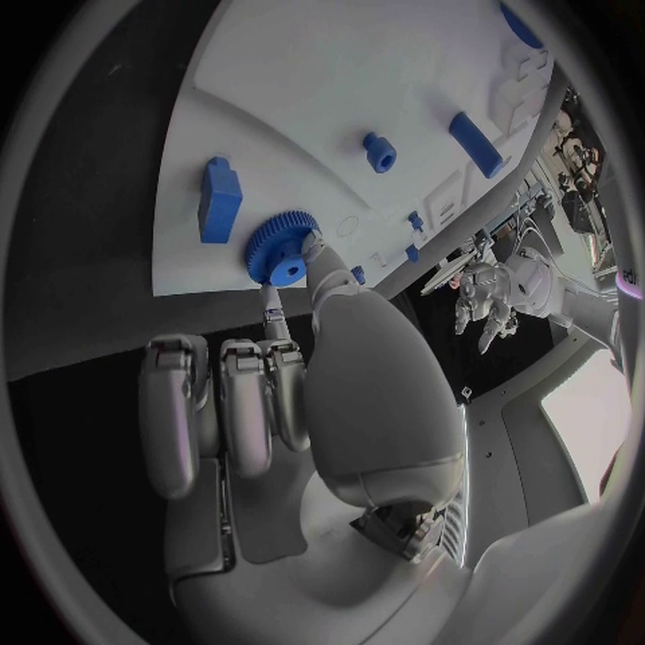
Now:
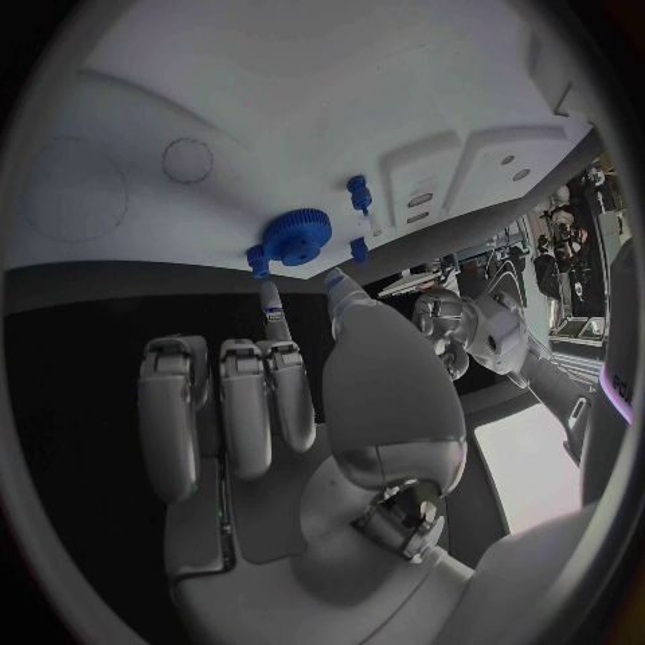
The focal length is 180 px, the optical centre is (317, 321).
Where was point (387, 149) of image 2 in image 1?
[426, 194]
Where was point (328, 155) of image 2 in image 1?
[401, 208]
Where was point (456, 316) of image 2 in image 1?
[491, 280]
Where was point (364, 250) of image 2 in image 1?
[416, 251]
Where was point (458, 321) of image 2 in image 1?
[495, 283]
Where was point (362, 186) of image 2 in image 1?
[416, 216]
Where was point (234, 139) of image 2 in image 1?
[367, 212]
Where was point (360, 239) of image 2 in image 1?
[412, 246]
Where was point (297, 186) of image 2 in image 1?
[385, 226]
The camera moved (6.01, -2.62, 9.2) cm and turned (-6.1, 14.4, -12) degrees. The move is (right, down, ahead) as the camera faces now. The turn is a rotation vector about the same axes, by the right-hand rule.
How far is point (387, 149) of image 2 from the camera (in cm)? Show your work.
In image 1: (426, 194)
Lens distortion: too large to triangulate
Estimated depth ≈ 8.3 cm
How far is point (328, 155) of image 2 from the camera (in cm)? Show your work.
In image 1: (401, 208)
Lens distortion: too large to triangulate
Estimated depth ≈ 8.1 cm
